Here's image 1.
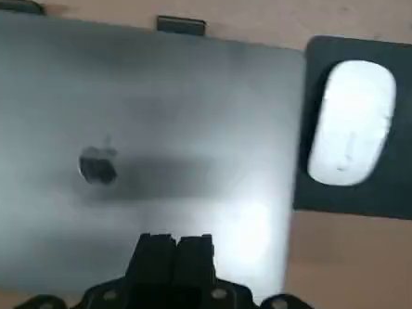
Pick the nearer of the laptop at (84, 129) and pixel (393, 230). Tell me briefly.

The laptop at (84, 129).

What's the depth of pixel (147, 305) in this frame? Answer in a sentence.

Its depth is about 0.115 m.

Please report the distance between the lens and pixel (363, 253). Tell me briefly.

Estimated at 0.370 m.

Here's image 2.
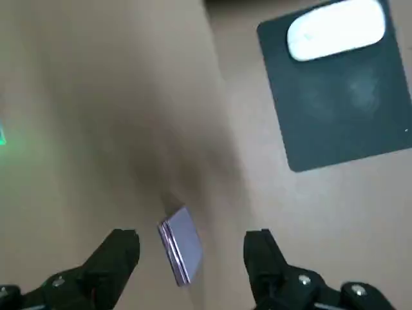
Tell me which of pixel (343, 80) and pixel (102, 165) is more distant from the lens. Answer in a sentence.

Pixel (102, 165) is deeper.

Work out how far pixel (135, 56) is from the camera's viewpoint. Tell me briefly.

About 0.364 m from the camera.

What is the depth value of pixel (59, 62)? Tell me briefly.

About 0.383 m.

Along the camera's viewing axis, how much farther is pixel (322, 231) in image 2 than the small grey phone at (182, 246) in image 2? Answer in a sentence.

Pixel (322, 231) in image 2 is 0.044 m farther back.

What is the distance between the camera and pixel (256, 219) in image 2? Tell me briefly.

Somewhere near 0.346 m.

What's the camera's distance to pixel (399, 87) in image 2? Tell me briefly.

Looks like 0.312 m.

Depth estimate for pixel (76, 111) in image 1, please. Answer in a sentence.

Pixel (76, 111) in image 1 sits about 0.272 m away.

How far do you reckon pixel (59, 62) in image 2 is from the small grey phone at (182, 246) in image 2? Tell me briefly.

~0.334 m

